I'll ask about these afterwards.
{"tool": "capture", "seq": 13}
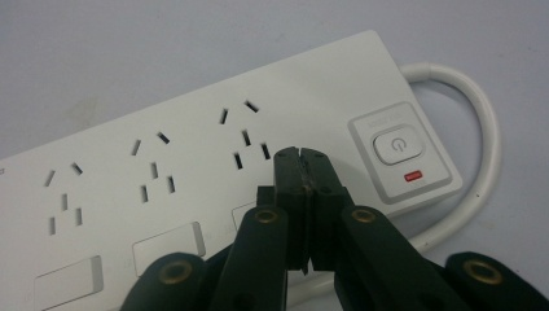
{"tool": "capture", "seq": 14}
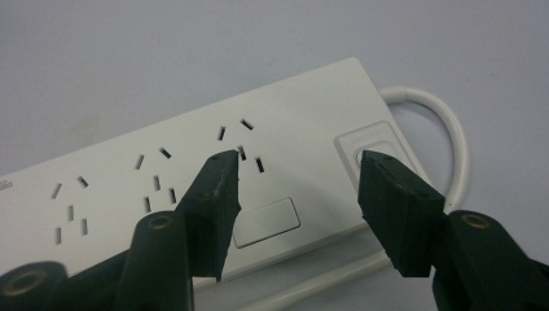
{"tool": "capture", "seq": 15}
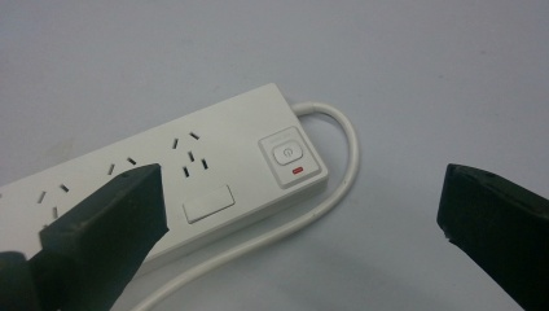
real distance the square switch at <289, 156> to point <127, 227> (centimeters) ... 12
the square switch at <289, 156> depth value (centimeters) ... 18
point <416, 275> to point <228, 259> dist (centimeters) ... 11
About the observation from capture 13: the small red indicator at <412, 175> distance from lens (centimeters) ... 11
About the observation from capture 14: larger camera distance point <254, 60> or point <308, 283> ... point <254, 60>
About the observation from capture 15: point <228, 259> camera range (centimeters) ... 16
